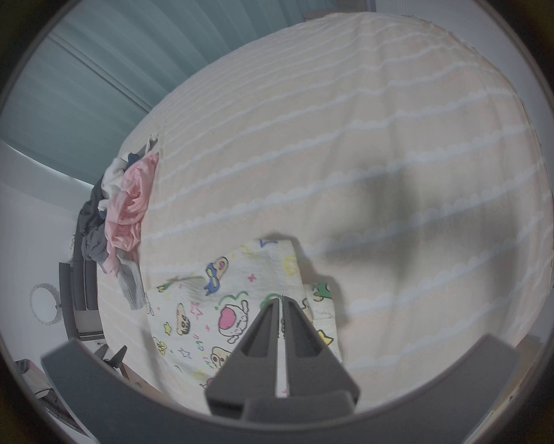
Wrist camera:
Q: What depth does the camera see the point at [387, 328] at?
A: 12.4 centimeters.
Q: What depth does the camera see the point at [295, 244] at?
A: 18.2 centimeters.
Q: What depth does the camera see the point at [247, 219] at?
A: 21.2 centimeters.
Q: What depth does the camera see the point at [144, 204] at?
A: 32.2 centimeters.
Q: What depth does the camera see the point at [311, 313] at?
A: 12.4 centimeters.
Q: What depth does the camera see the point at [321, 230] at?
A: 17.5 centimeters.
